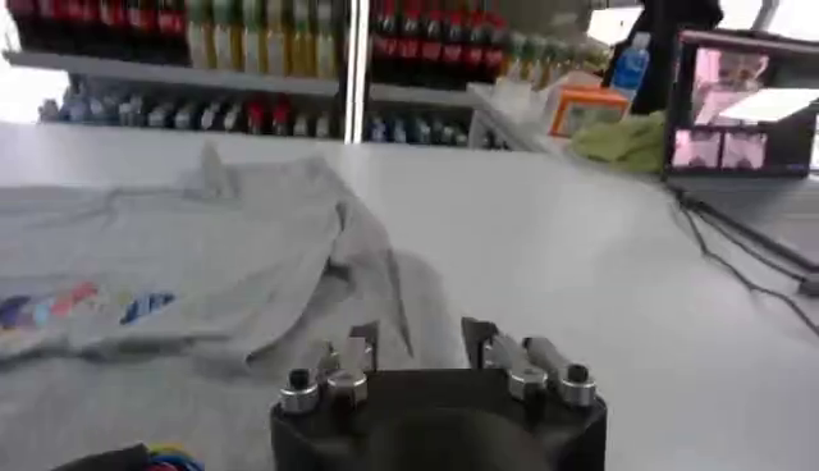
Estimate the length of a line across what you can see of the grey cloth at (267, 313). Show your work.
True span: about 28.0 cm
Edge pixels: (69, 313), (451, 313)
Apparent span = 451 - 69 = 382 px
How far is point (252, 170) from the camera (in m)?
0.54
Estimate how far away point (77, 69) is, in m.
1.18
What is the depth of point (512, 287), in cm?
39.7
